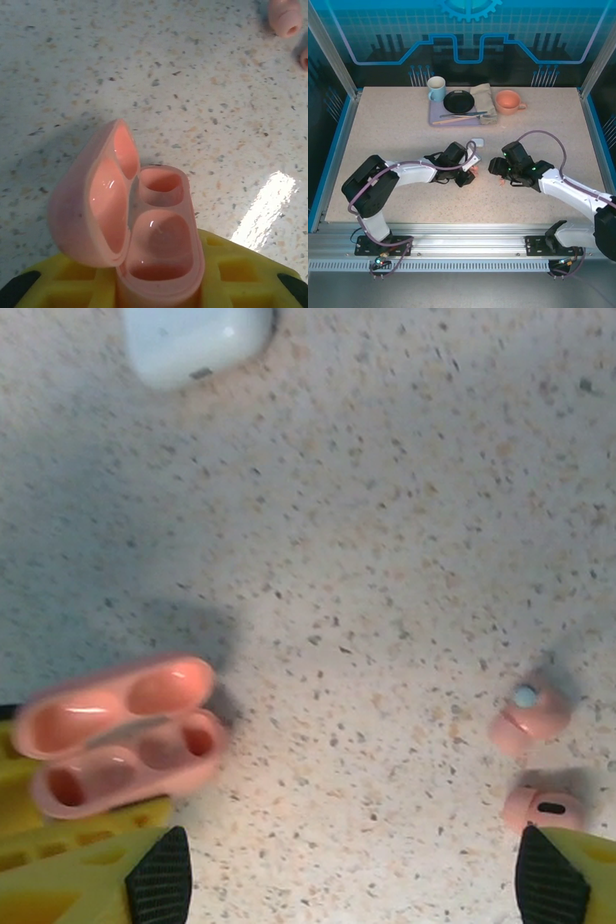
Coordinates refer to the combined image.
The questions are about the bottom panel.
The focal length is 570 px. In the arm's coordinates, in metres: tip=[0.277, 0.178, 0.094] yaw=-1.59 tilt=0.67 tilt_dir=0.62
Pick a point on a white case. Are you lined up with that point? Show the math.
White case: pixel (196, 332)
Where the gripper would land, going straight down: (471, 775)
Gap right in the image ≈ -0.084 m
Gap up in the image ≈ 0.147 m
Image right, in the arm's axes = (cos(yaw), sin(yaw)) = (cos(-1.59), sin(-1.59)) = (-0.019, -1.000)
Image up, in the arm's axes = (-sin(yaw), cos(yaw)) = (1.000, -0.019)
Move = gap right × image right + gap up × image up = -0.084 × (-0.019, -1.000) + 0.147 × (1.000, -0.019) = (0.149, 0.081) m
Target = tip + move = (0.277, 0.178) + (0.149, 0.081) = (0.426, 0.259) m
Distance to move = √(0.149² + 0.081²) = 0.170 m
Lined up (within 0.02 m)? 0.170 ≥ 0.02, so no
